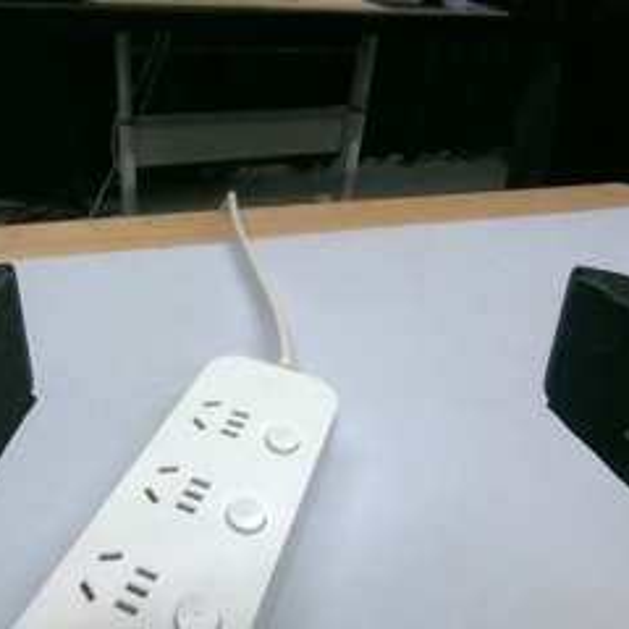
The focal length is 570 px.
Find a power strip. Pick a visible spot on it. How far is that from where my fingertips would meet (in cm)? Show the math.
Where the fingertips would meet: pixel (297, 324), depth ≈ 11.2 cm
Power strip: pixel (171, 559), depth ≈ 19.6 cm
Ahead = object depth - fingertip depth = 19.6 - 11.2 = 8.4 cm
Right of the fingertips ≈ -3.6 cm
Down from the fingertips ≈ 8.3 cm
Straight-line distance = √(ahead² + right² + down²) = √(8.4² + (-3.6)² + 8.3²) = 12.3 cm
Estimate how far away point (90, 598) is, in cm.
18.3
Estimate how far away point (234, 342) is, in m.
0.358
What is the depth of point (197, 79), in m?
2.240
